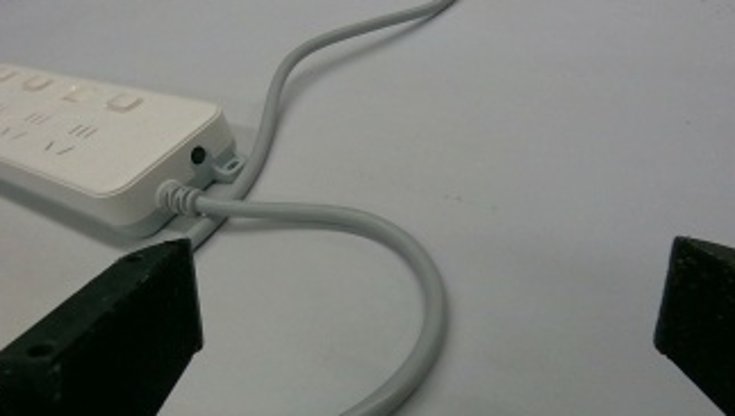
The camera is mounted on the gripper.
Query: How far away from the viewer does the white power strip at (71, 139) sit?
Result: 9.3 inches
Query: How much farther into the scene does the spot at pixel (226, 248) lie than the spot at pixel (137, 412)?
Result: 5.1 inches
Query: What's the camera-distance offset of the spot at pixel (217, 42) beyond the spot at pixel (381, 28)?
Result: 2.3 inches
Query: Tell me the distance between the camera and the spot at pixel (658, 92).
Result: 9.1 inches
Query: How far back from the lens is the spot at pixel (565, 333)?
Result: 5.8 inches
Query: what is distance between the white power strip at (71, 139) and the spot at pixel (381, 28)
Result: 7.4 inches
Query: What depth does the camera see the spot at pixel (563, 235) at?
Result: 6.9 inches
Query: Report the point-to-point distance between the spot at pixel (137, 412) and the spot at pixel (563, 235).
Result: 5.8 inches
